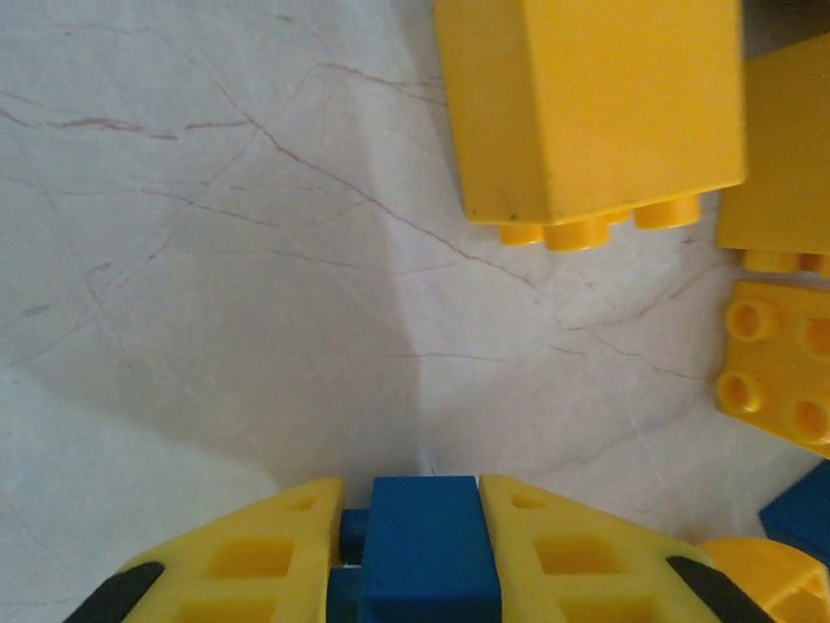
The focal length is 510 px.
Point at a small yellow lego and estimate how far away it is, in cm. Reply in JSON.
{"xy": [598, 110], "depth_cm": 6.5}
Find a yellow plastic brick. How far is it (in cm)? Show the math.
Position in the image: (776, 214)
Edge pixels: (773, 53), (773, 271)
Size in the image = 271 - 53 = 218 px
Real size ≈ 4.2 cm
Depth = focal length · real size / size in the image = 510 · 4.2 / 218 = 9.8 cm
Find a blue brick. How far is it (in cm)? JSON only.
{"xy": [428, 554], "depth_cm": 7.2}
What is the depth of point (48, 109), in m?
0.075
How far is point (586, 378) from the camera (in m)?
0.109
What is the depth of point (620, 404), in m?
0.112
